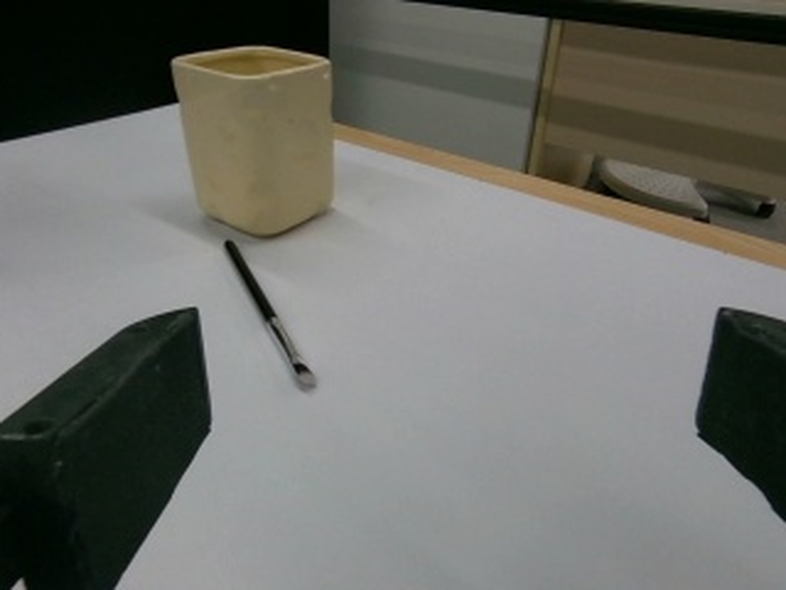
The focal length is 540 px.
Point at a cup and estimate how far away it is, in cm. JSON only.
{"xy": [254, 92], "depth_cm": 31.1}
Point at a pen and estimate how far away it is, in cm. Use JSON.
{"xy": [305, 377], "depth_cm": 25.0}
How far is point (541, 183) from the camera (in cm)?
53.0
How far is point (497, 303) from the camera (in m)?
0.315
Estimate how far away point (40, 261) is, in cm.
33.5
